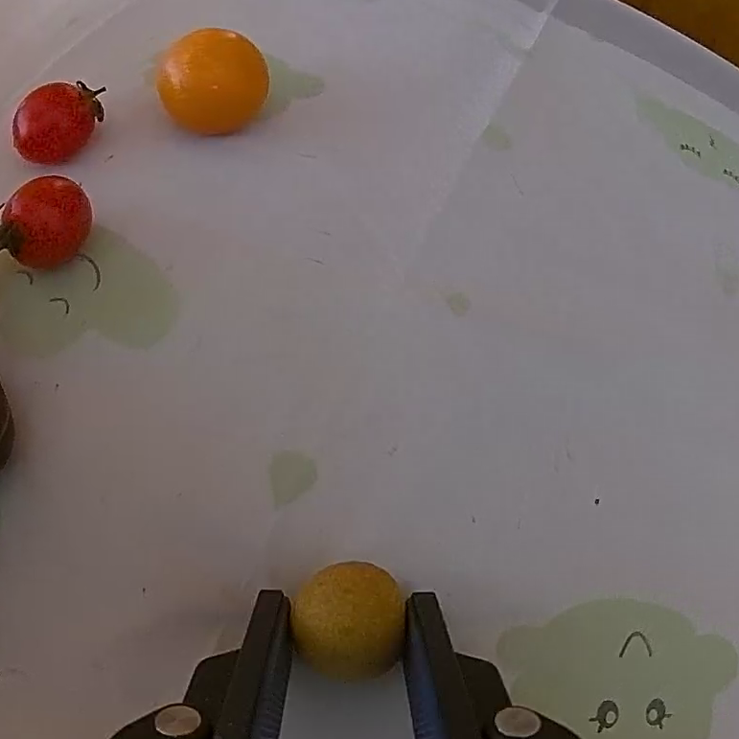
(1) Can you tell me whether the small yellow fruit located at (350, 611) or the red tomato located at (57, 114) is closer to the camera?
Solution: The small yellow fruit
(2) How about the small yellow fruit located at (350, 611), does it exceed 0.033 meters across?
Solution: No
